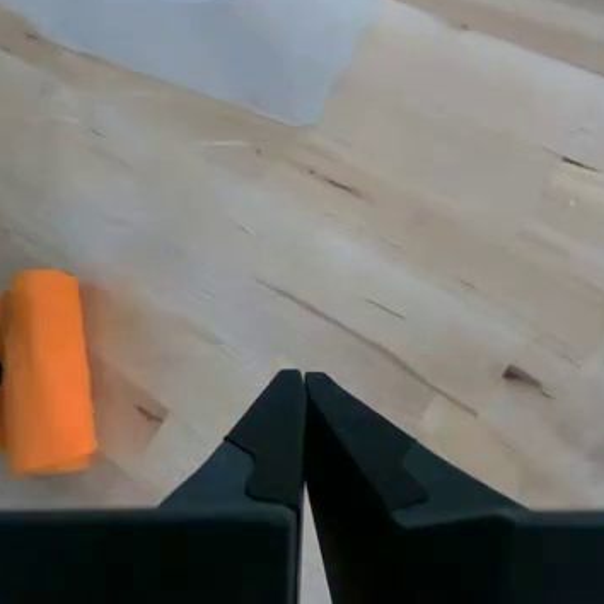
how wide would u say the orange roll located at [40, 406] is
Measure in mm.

47 mm

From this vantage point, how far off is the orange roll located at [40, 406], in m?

0.301 m

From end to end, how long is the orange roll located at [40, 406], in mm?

113 mm

